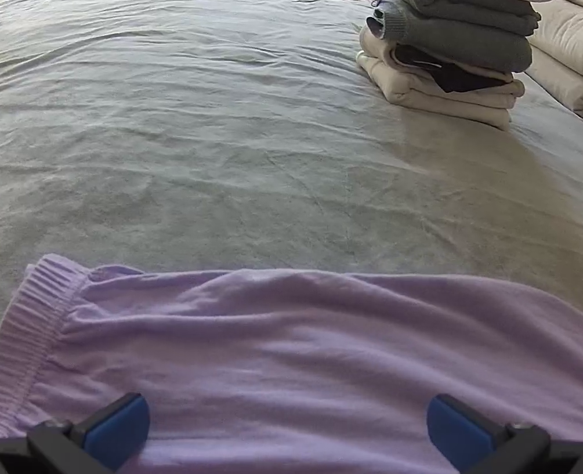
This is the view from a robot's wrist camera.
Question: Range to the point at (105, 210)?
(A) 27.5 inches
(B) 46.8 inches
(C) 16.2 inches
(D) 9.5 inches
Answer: (D)

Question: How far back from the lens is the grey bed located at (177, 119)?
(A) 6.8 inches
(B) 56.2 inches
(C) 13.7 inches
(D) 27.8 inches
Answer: (C)

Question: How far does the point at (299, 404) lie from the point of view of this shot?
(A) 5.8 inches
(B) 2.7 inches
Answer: (A)

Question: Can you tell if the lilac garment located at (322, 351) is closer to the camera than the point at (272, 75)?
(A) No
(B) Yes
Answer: (B)

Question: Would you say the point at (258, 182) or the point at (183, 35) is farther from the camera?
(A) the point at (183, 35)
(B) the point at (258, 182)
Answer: (A)

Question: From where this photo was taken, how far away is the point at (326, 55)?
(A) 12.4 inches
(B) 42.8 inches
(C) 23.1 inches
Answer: (C)

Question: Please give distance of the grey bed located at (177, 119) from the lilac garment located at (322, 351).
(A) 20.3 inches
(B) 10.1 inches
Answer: (B)

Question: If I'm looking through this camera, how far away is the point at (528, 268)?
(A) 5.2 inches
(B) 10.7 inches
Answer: (B)

